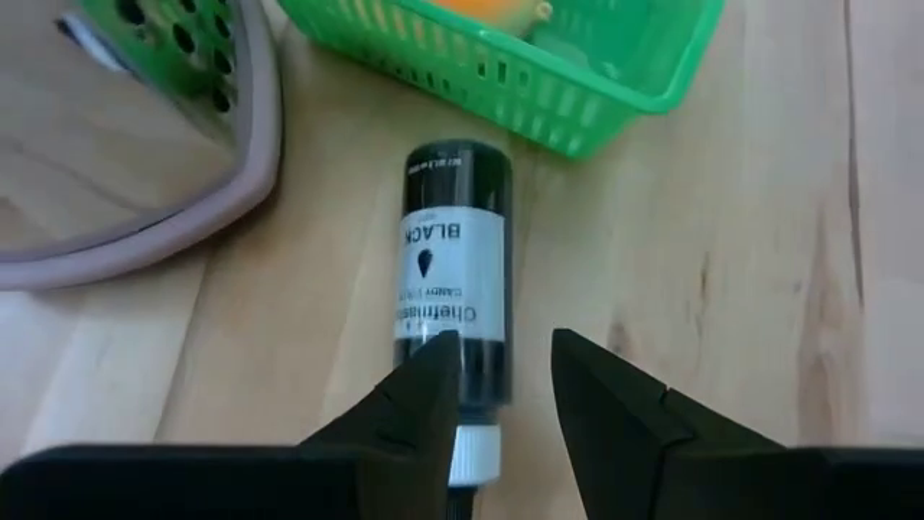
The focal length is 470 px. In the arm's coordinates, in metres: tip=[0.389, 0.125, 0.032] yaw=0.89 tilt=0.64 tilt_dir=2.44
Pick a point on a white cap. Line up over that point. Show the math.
White cap: at (469, 461)
Going straight down, the gripper lands at: (503, 354)
Offset right in the image ≈ -0.009 m
Offset up in the image ≈ -0.028 m
Image right, in the arm's axes = (cos(yaw), sin(yaw)) = (cos(0.89), sin(0.89)) = (0.629, 0.777)
Image up, in the arm's axes = (-sin(yaw), cos(yaw)) = (-0.777, 0.629)
Move = offset right · image right + offset up · image up = -0.009 · (0.629, 0.777) + (-0.028) · (-0.777, 0.629) = (0.016, -0.025) m
Goal = tip + move = (0.389, 0.125) + (0.016, -0.025) = (0.405, 0.100) m
Distance to move = √(0.016² + (-0.025)²) = 0.030 m
Lined up before moving (within 0.02 m)? 0.030 ≥ 0.02, so no
